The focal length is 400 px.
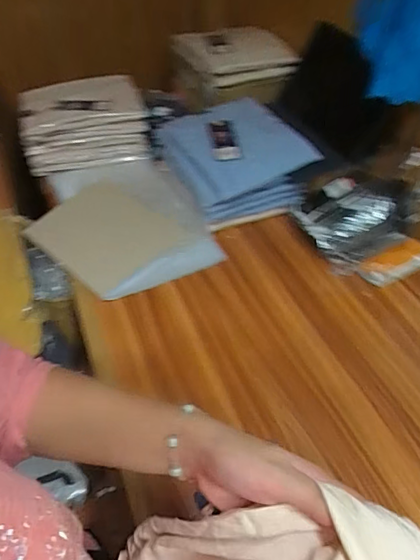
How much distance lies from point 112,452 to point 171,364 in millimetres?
304

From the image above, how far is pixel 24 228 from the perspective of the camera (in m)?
0.763

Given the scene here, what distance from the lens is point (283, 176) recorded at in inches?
28.82

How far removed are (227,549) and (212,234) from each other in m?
0.544

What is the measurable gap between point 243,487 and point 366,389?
398 mm

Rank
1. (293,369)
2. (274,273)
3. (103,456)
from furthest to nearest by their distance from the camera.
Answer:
(274,273), (293,369), (103,456)

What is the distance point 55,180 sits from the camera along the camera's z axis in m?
0.901

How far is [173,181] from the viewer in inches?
32.71

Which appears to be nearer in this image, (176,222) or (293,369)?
(293,369)

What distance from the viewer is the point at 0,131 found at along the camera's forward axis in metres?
0.953

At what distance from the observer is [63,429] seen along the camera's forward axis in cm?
33.4

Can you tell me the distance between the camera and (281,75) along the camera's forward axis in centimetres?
92.2

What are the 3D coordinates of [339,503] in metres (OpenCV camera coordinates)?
(0.075, 0.130, 0.231)

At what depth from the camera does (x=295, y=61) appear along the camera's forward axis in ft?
2.938

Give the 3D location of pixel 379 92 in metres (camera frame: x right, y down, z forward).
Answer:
(0.327, -0.361, 0.763)

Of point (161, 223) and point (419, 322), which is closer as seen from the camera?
point (419, 322)

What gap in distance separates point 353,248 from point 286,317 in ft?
0.577

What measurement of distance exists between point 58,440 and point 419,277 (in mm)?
642

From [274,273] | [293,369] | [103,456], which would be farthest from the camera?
[274,273]

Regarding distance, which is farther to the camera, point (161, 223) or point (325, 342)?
point (161, 223)

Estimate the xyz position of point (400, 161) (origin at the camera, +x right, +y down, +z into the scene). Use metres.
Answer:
(0.337, -0.209, 0.701)

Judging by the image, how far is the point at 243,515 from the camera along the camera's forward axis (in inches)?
10.07

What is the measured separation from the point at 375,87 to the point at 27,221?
72.6cm
